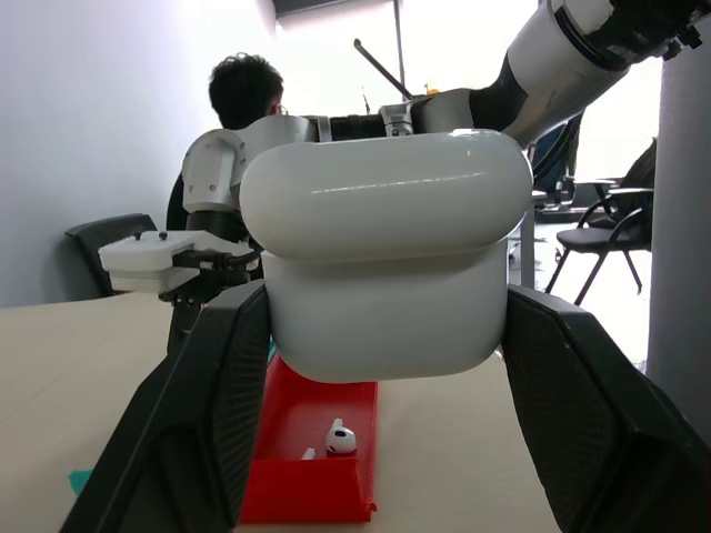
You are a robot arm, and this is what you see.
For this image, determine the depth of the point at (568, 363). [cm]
about 6.9cm

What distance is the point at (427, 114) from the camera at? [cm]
about 33.6cm

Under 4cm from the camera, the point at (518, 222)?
no

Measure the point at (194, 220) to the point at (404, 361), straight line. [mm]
about 252mm

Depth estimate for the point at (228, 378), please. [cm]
about 6.7cm

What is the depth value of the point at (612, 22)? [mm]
about 239mm

